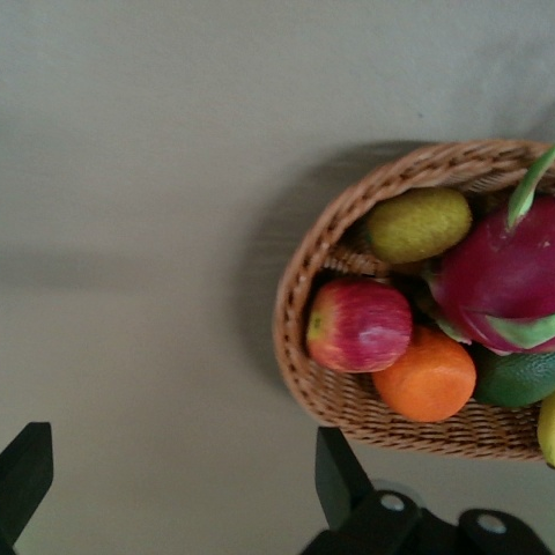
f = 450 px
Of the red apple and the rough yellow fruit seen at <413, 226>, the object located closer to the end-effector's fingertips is the red apple.
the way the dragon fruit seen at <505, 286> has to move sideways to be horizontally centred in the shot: left.
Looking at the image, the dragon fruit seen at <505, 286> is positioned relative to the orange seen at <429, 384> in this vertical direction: up.
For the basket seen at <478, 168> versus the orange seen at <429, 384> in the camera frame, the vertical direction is up.
